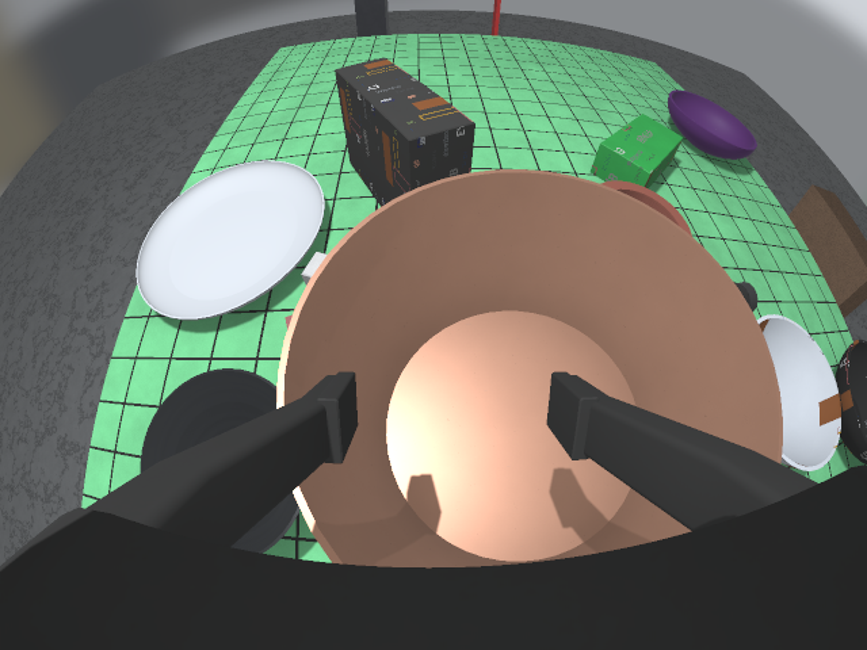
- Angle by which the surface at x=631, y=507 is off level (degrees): 71°
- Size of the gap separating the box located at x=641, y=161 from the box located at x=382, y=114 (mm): 177 mm
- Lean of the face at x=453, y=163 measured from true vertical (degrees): 0°
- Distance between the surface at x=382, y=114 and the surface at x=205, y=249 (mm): 211 mm
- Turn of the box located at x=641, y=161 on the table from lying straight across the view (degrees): 45°
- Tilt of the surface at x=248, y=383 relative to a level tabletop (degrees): 46°
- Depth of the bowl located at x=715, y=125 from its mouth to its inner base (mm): 43 mm
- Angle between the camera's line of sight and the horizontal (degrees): 60°
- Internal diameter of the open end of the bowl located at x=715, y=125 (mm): 145 mm
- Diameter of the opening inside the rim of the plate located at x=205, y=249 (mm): 192 mm
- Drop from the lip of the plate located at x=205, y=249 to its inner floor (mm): 18 mm
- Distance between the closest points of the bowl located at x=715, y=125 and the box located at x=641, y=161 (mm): 53 mm
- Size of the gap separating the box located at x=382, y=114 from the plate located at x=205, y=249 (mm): 43 mm
